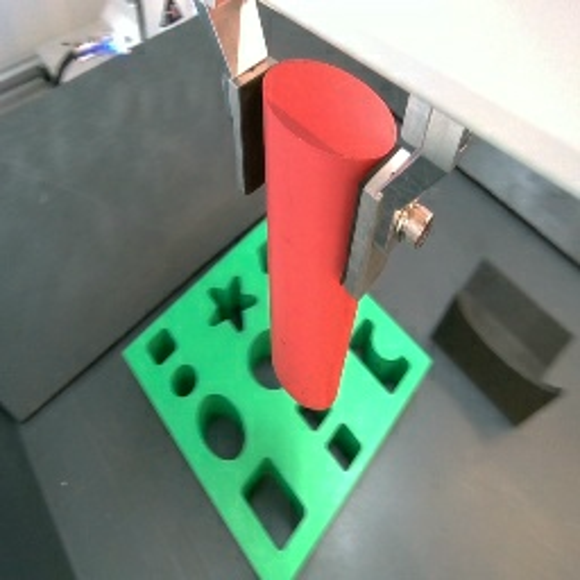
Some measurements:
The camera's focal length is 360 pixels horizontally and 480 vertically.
camera range to the board located at (171,374) (inches)	14
the tall smooth red peg located at (316,250) depth (from camera) (inches)	6
closest to lens, pixel (252,481) or pixel (180,116)	pixel (252,481)
pixel (551,300) distance to camera (inches)	19
pixel (44,98) depth value (inches)	14
camera-to-pixel (218,306) distance (inches)	17
